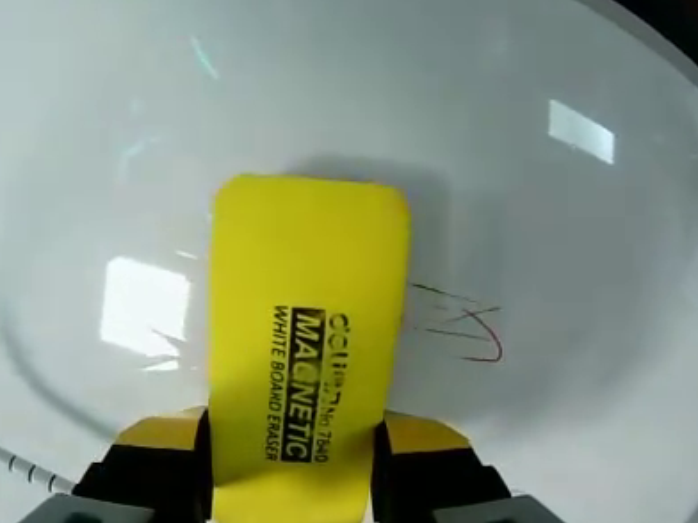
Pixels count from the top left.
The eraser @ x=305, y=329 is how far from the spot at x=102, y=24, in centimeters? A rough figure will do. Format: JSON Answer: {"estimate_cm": 15}
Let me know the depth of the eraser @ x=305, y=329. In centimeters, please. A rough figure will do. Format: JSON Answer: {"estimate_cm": 8}
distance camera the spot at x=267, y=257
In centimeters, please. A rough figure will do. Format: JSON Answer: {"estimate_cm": 8}
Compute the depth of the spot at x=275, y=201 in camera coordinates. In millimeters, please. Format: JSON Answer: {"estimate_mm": 84}
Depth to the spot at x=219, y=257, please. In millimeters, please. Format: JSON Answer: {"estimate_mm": 83}
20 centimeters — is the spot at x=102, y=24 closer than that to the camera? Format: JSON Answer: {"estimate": true}
